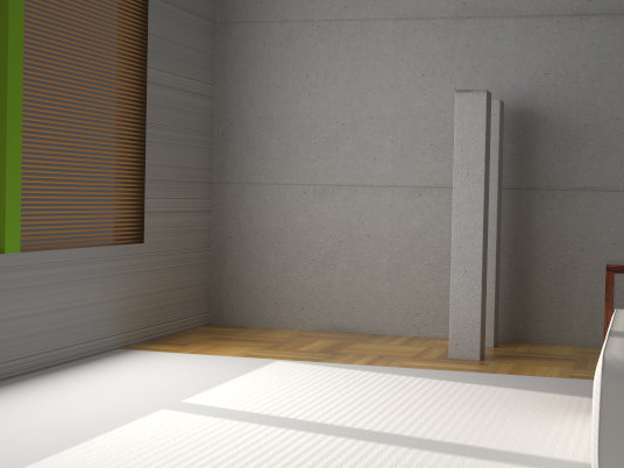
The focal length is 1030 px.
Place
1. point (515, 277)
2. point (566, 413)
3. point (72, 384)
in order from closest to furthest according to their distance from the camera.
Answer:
1. point (566, 413)
2. point (72, 384)
3. point (515, 277)

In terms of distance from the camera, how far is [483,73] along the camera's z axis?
23.8ft

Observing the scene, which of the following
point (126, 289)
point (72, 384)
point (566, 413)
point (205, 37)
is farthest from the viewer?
point (205, 37)

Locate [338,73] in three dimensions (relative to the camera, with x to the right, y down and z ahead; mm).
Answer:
(196, -1185, 7605)

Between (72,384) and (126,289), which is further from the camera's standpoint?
(126,289)

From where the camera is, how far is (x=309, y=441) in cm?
422

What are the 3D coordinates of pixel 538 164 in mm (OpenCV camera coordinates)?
(1596, -489, 7160)

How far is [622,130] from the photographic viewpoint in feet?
22.9

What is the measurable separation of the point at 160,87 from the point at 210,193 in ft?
3.66

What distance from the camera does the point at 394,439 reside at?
4.27 m

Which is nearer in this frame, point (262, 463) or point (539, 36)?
point (262, 463)

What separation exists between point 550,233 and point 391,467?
3.70 metres

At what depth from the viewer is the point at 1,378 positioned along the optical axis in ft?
18.0

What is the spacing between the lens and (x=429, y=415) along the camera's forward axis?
476 cm

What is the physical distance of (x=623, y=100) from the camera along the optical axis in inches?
274

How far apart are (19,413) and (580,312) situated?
3986mm

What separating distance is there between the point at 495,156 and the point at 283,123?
171 centimetres

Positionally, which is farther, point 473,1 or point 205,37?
point 205,37

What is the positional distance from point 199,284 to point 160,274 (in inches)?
26.2

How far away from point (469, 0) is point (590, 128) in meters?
1.26

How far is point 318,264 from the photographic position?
25.2ft

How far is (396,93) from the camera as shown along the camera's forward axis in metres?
7.47

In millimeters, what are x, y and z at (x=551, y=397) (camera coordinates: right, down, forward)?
(1226, 838, 5215)
